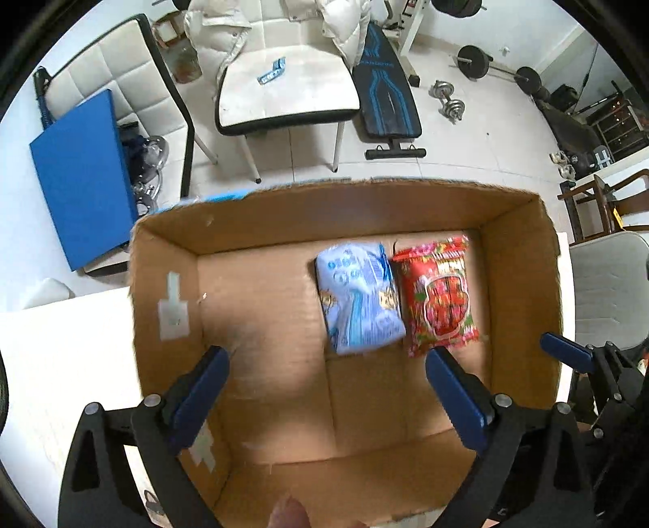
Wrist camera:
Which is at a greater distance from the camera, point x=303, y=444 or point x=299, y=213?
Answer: point x=303, y=444
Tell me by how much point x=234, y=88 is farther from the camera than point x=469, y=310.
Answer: 34.8 cm
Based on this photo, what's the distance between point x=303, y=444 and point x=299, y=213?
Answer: 22.2 cm
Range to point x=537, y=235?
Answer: 16.5 cm
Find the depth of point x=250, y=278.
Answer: 22.7 cm
